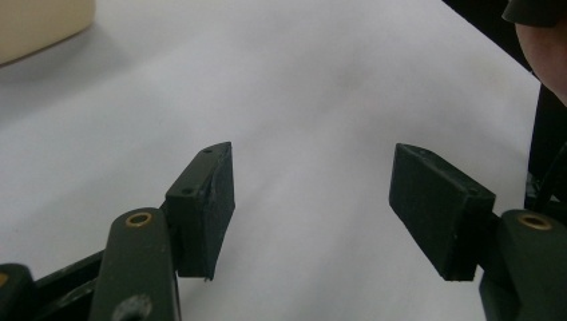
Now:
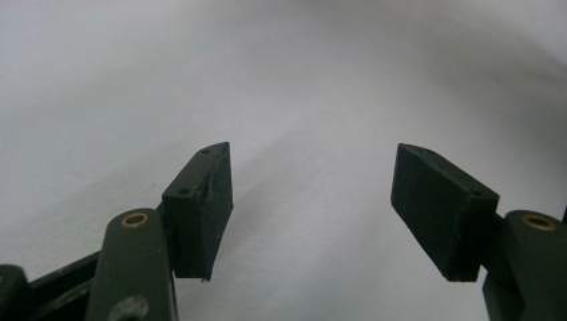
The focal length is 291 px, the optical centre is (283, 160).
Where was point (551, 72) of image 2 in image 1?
[472, 169]
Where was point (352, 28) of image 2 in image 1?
hidden
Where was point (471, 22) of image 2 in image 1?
[383, 120]
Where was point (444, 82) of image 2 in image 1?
[350, 227]
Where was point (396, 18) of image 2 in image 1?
[287, 139]
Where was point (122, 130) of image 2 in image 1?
out of view
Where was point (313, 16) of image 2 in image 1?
[160, 171]
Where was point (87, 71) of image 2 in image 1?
out of view
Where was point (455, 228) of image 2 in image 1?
on the gripper
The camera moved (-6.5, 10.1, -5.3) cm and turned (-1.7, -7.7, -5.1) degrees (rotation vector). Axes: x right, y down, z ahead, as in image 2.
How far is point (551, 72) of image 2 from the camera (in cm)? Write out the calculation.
Same point in image 1: (472, 169)
Lens distortion: small
With the camera's turn undone = (472, 169) rotated by (1.7, 7.7, 5.1) degrees = (532, 181)
Shift in y = 181 − 72 = 109 px
Pixels from centre = 181 − 160 = 21 px
Depth = (focal length × move down − pixels from centre × move ahead) / shift = (291 × 10.1 − 21 × (-5.3)) / 109 = (2939.1 − (-111.3)) / 109 = 3050.4 / 109 = 28.0 cm
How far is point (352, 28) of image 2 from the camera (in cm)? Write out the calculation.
Same point in image 1: hidden, so can't triangulate
Depth ≈ 21.7 cm
